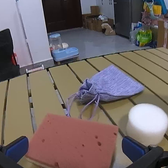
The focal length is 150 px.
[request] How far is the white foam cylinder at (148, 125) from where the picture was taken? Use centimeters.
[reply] about 16.5 centimeters
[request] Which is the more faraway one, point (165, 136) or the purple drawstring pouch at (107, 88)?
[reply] the purple drawstring pouch at (107, 88)
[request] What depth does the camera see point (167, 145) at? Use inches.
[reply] about 6.5 inches
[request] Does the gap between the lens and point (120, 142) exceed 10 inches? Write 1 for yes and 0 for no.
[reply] 0
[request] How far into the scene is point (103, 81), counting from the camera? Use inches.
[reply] about 11.2 inches
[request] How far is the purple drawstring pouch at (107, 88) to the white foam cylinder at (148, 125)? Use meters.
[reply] about 0.119 meters
